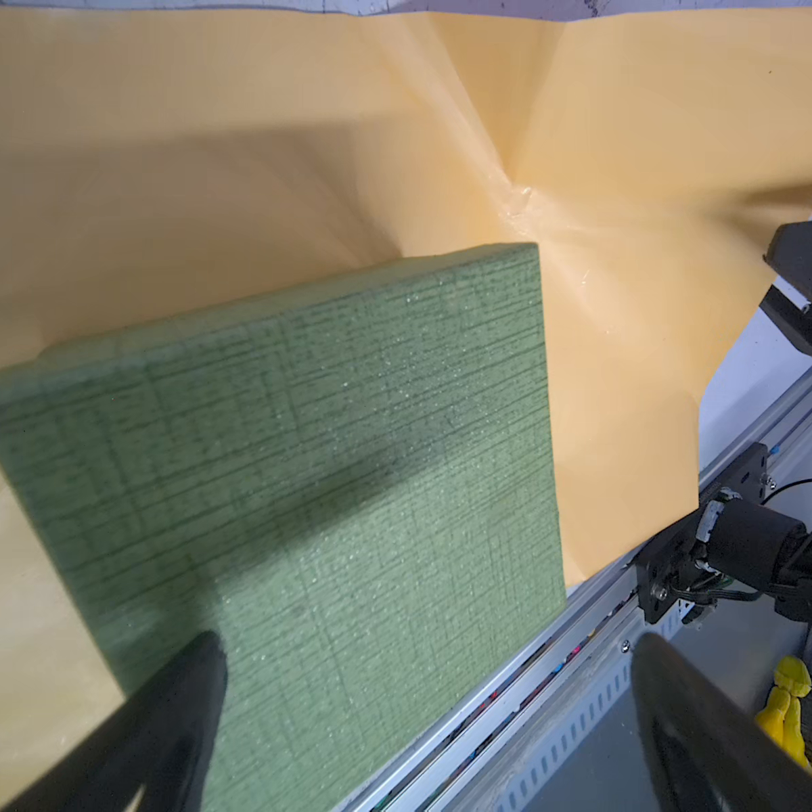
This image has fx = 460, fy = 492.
How much left-right adjustment before the fingers are lined up with the gift box at (288, 456)? Roughly is fine. Write numbers in words.
Left by three centimetres

Please tell me the depth of the gift box at (288, 456) as seen from the camera. Roughly is fine. Write numbers in words.
Ten centimetres

